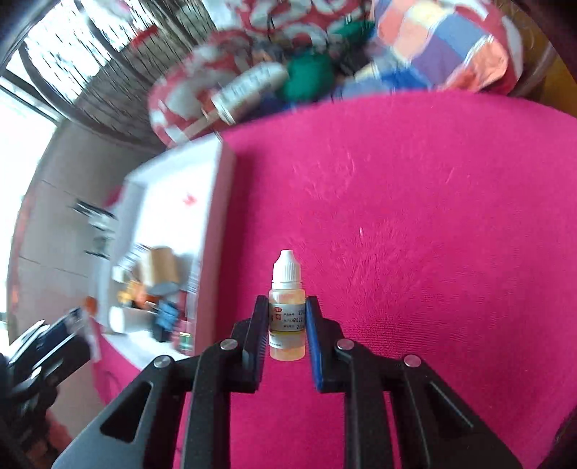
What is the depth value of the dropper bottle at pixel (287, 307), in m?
Roughly 0.110 m.
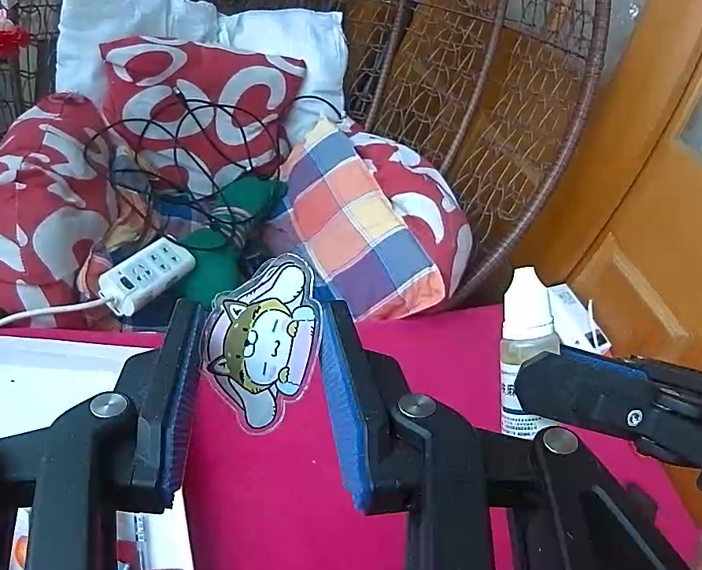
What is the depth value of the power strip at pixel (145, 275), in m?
Roughly 0.525 m.
